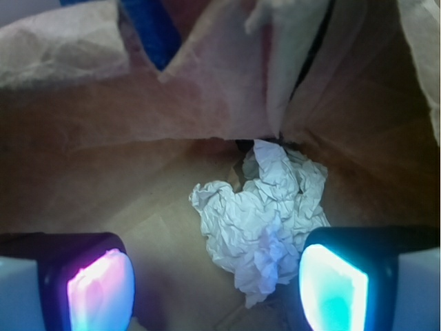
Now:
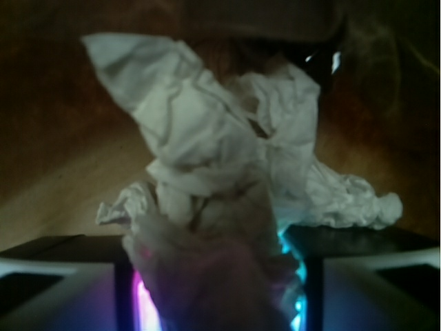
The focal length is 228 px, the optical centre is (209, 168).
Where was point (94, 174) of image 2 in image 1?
[170, 191]
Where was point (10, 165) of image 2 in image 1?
[124, 188]
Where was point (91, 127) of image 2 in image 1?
[167, 164]
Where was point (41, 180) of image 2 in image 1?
[141, 195]
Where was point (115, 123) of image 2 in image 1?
[179, 161]
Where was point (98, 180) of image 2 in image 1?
[172, 194]
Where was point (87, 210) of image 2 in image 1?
[168, 211]
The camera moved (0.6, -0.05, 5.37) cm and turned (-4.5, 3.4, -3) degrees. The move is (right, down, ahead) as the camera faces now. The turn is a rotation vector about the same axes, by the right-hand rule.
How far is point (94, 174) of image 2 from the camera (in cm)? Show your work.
Match in image 1: (170, 191)
Lens distortion: small
With the camera's turn undone = (170, 191) rotated by (4.5, -3.4, 3) degrees = (155, 171)
Parallax in x = 155 − 94 = 61 px
Pixels from centre = 155 − 209 = -54 px
Depth = (focal length × move right − pixels from centre × move ahead) / parallax = (228 × 0.6 − (-54) × 5.37) / 61 = (136.8 − (-289.98)) / 61 = 426.78 / 61 = 7.0 cm
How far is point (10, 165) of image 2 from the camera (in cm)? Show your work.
Match in image 1: (124, 188)
Lens distortion: too large to triangulate
Depth by eye ≈ 6.0 cm
